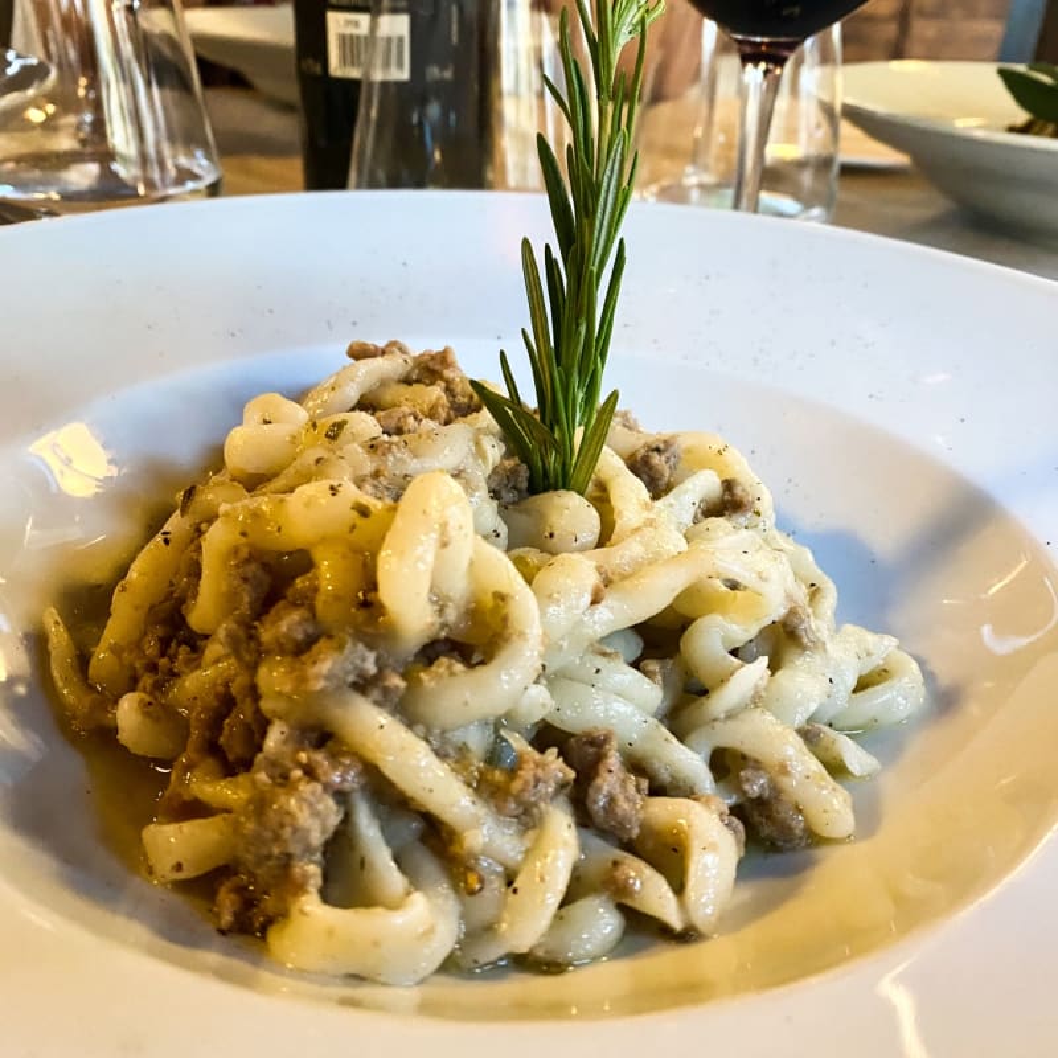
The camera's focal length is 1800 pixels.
Could you tell me how long the pasta is in the real world? roughly 158 mm
Find the real distance, not the image one, between the pasta near (475, 687) and the green leaf near (556, 196). roughly 97 mm
